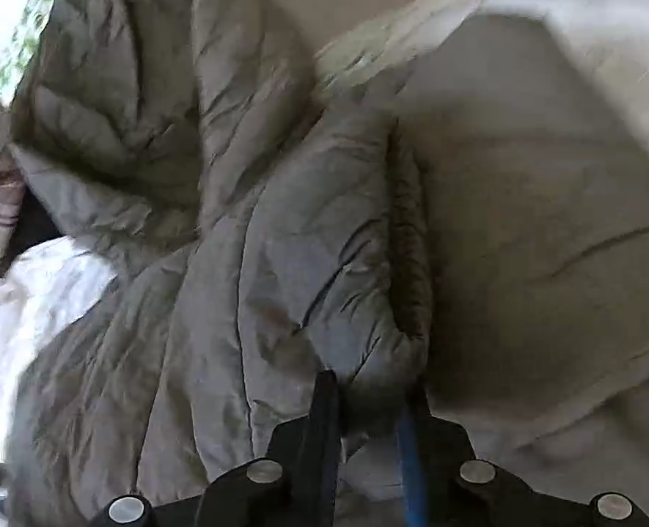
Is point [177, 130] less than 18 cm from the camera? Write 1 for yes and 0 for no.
0
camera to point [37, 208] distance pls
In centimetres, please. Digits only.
61.1
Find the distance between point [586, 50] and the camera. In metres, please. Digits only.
0.218
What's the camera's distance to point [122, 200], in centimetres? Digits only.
35.6
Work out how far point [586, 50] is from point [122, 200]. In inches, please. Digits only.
14.4
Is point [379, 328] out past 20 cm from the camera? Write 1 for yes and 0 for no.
0
